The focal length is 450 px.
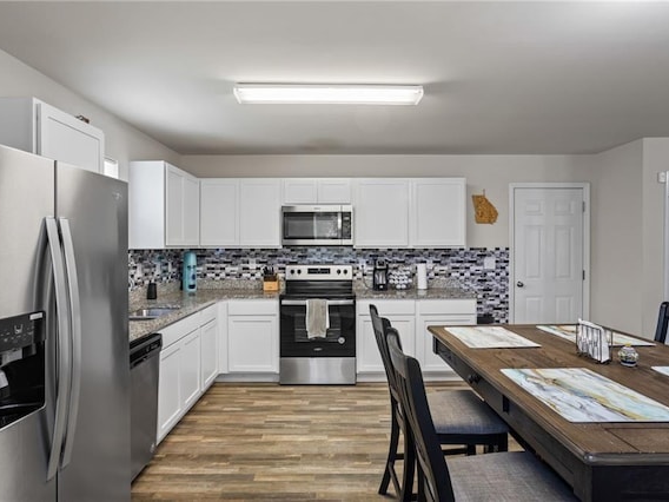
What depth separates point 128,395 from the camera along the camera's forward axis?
2149 millimetres

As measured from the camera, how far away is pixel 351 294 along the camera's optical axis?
468 cm

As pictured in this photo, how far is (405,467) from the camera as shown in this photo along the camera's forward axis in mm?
2012

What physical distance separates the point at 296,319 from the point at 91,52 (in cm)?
281

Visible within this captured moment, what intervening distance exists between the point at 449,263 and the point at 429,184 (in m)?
0.97

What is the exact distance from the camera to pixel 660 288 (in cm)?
448

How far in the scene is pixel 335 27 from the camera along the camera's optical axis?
2110 mm

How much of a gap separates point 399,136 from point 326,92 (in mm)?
1464

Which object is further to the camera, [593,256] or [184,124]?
[593,256]

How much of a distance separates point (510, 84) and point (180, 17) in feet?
6.60

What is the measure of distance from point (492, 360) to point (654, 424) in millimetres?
737

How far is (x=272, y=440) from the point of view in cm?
314

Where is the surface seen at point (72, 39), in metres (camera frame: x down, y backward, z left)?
(-1.05, -2.21, 1.30)

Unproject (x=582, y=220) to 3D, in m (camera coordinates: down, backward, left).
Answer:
(-0.35, -5.23, -2.87)

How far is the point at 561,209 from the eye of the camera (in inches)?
206

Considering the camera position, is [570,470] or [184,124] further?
[184,124]

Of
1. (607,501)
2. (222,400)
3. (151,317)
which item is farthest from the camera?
(222,400)

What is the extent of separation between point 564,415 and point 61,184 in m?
1.83

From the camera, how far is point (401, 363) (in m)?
1.47

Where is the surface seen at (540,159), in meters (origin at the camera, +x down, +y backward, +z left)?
(-1.05, -5.21, -2.37)

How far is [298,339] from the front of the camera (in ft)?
14.3

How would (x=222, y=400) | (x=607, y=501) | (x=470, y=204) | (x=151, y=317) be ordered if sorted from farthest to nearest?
(x=470, y=204), (x=222, y=400), (x=151, y=317), (x=607, y=501)
